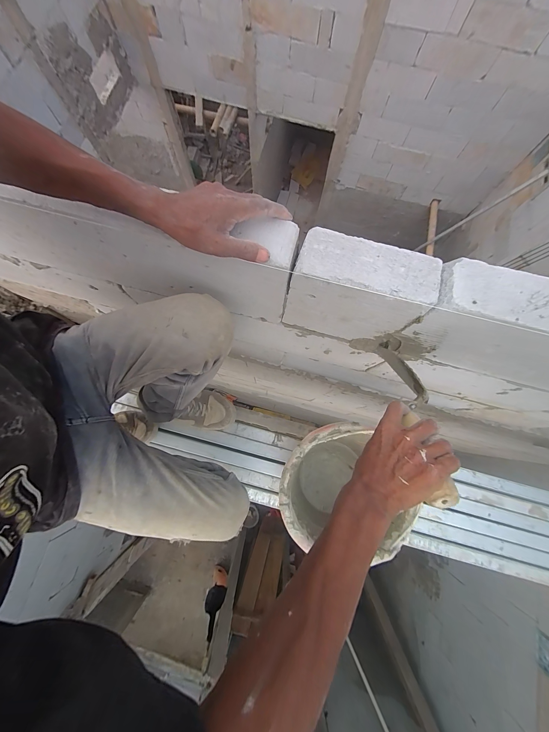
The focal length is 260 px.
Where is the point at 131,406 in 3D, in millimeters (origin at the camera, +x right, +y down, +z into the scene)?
(-433, 124, 777)

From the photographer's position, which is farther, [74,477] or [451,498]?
[74,477]

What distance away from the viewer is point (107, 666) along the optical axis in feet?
0.54

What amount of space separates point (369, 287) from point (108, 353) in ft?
1.30

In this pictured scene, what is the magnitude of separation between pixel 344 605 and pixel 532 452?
189.9 centimetres

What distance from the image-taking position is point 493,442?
5.225 feet

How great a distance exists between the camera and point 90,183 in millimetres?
272

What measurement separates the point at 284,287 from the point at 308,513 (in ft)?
1.81

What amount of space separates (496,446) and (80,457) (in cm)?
210.9

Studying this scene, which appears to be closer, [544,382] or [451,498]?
[451,498]

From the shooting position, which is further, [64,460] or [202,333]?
[64,460]

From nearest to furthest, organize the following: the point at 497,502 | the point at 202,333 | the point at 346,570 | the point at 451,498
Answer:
the point at 346,570
the point at 451,498
the point at 202,333
the point at 497,502

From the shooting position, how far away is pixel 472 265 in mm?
336

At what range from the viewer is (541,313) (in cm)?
32.5

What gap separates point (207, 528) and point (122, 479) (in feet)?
0.58

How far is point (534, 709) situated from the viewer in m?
1.53

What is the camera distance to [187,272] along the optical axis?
16.05 inches

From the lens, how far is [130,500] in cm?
44.5

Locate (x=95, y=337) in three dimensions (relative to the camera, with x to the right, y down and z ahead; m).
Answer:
(-0.282, -0.045, 0.404)

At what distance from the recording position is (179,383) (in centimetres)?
49.4

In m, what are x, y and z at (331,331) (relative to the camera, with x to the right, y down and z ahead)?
(0.112, -0.067, 0.505)

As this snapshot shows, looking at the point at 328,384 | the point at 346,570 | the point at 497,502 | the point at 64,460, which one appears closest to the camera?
the point at 346,570

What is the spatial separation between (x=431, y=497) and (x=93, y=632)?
31.3 centimetres
